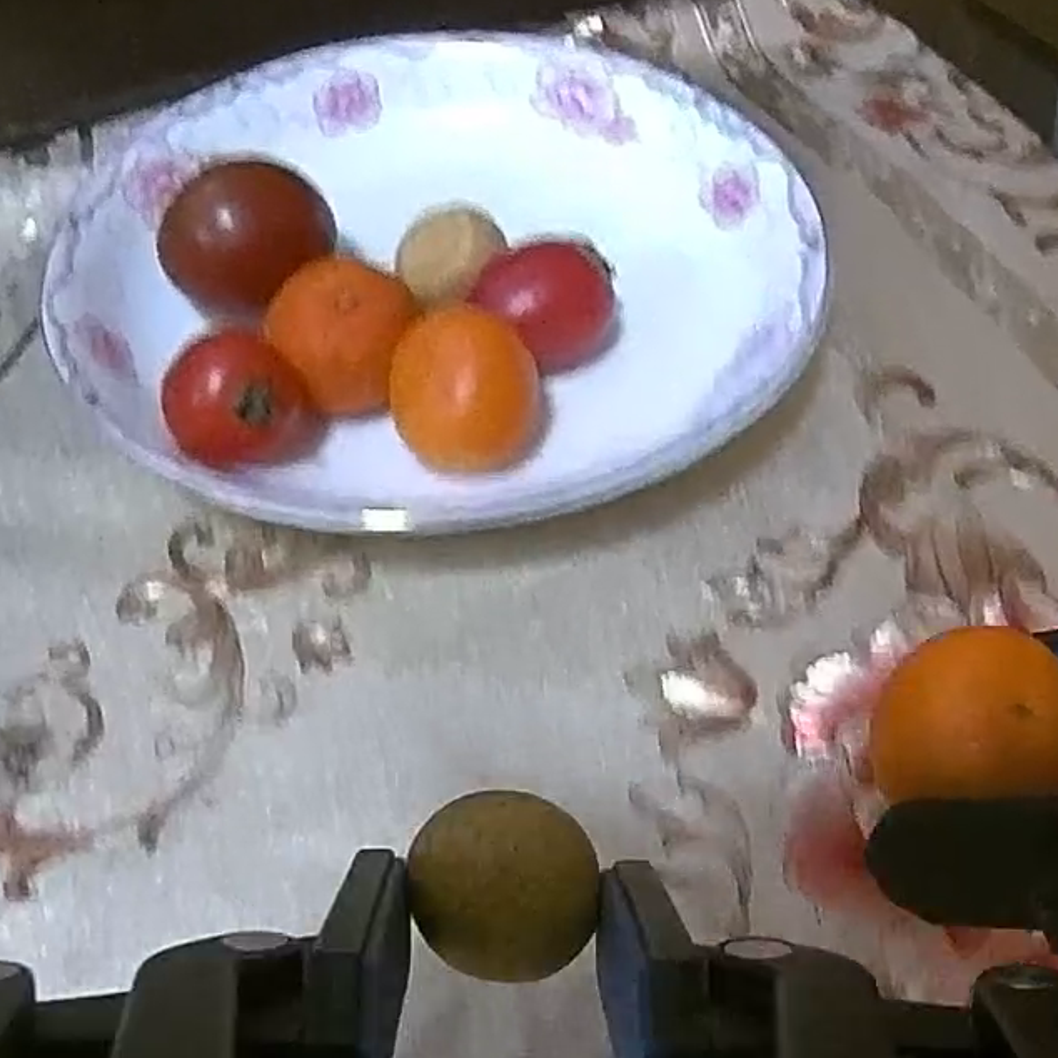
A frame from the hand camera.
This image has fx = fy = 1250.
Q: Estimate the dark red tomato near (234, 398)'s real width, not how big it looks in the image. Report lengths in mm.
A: 28mm
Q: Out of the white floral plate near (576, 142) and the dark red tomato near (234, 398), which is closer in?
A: The dark red tomato
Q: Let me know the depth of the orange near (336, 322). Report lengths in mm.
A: 250mm
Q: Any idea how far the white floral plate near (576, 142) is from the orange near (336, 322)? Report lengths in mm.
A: 110mm
